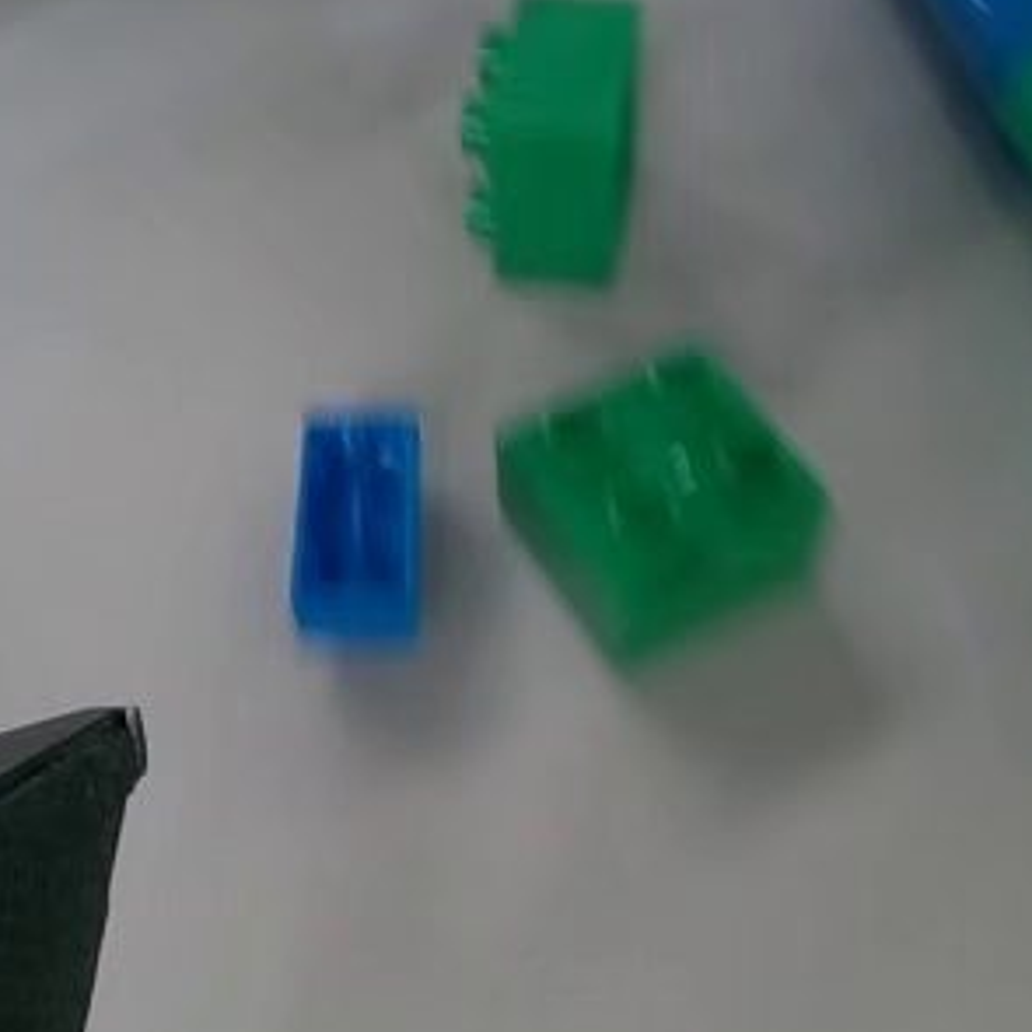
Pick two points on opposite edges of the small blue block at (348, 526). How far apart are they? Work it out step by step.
Real span ≈ 1.5 cm
Edges: (300, 525), (419, 529)
Span in the image = √((419 - 300)² + (529 - 525)²) = 119 px
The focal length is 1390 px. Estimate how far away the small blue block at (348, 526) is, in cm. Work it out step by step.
Depth = focal length · real span / span in the image = 1390 · 1.5 / 119 = 17.5 cm
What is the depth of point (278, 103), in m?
0.25
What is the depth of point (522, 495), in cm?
18.7
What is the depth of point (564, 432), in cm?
18.3
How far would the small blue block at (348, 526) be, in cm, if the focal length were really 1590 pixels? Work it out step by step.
Depth = focal length · real span / span in the image = 1590 · 1.5 / 119 = 20.0 cm
